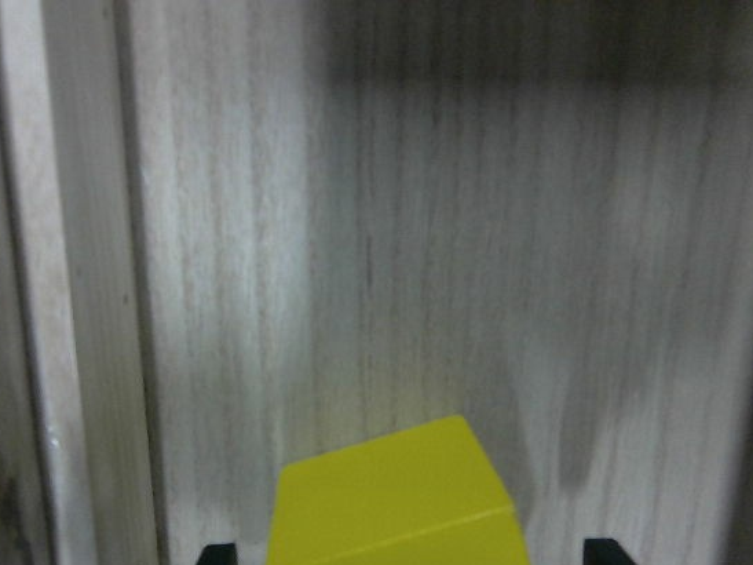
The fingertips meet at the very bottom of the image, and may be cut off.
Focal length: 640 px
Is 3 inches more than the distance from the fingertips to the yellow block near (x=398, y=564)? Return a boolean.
true
